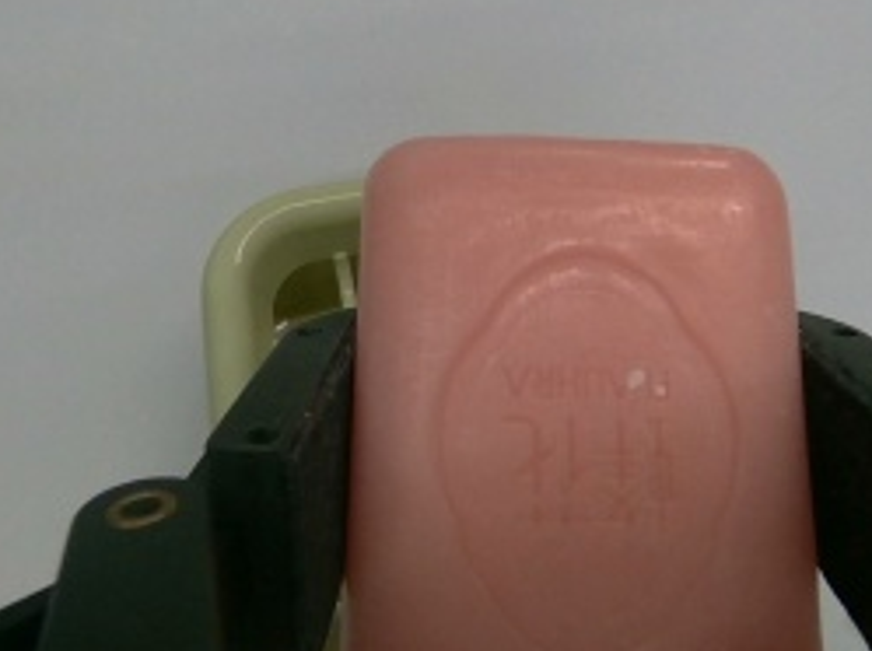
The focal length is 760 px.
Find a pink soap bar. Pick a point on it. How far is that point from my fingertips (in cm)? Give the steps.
Where the fingertips would meet: at (551, 372), depth ≈ 11.4 cm
Pink soap bar: at (583, 561), depth ≈ 7.1 cm
Ahead = object depth - fingertip depth = 7.1 - 11.4 = -4.3 cm
Right of the fingertips ≈ -0.1 cm
Down from the fingertips ≈ 1.5 cm
Straight-line distance = sqrt(ahead^2 + right^2 + down^2) = sqrt((-4.3)^2 + (-0.1)^2 + 1.5^2) = 4.6 cm
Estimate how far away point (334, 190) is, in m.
0.142
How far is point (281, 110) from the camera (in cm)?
18.8
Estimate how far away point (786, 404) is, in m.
0.076
